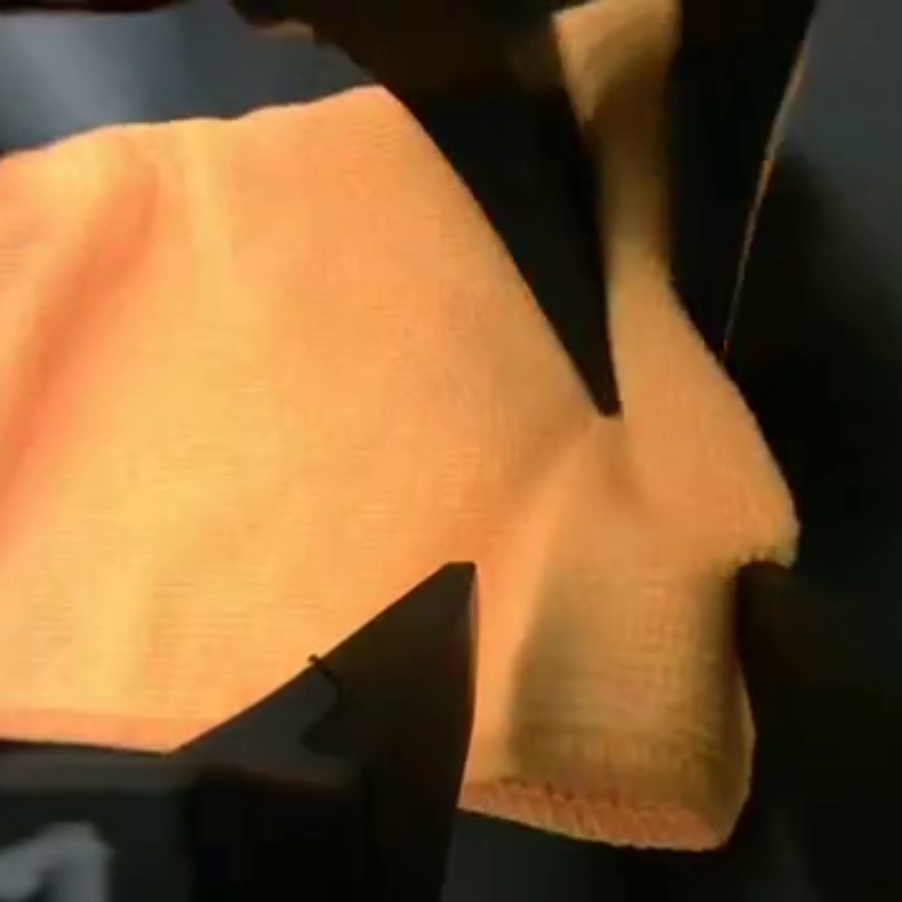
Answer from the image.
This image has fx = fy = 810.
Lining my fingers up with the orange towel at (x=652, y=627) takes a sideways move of seven millimetres right.
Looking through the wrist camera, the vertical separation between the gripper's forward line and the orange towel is eight millimetres down.
